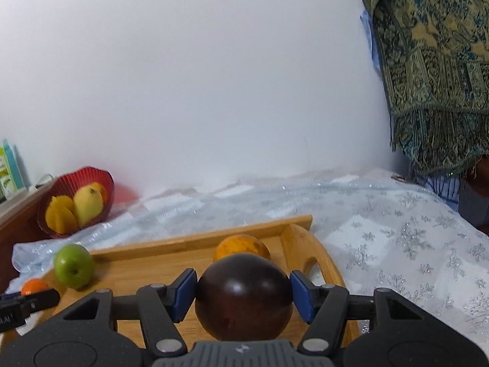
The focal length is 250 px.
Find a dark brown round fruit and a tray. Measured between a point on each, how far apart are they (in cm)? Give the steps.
Dark brown round fruit: at (244, 297), depth ≈ 11.0 cm
Tray: at (155, 263), depth ≈ 29.9 cm
Offset across the image ≈ 11.5 cm
Depth offset = 29.9 − 11.0 = 18.9 cm
Distance = √(offset across the image² + depth offset²) = √(11.5² + 18.9²) = 22.1 cm
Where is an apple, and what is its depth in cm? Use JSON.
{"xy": [73, 265], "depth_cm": 25.5}
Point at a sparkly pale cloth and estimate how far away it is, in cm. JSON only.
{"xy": [397, 241], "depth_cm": 26.3}
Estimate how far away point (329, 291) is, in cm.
9.3
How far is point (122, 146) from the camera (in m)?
0.595
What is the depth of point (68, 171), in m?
0.622
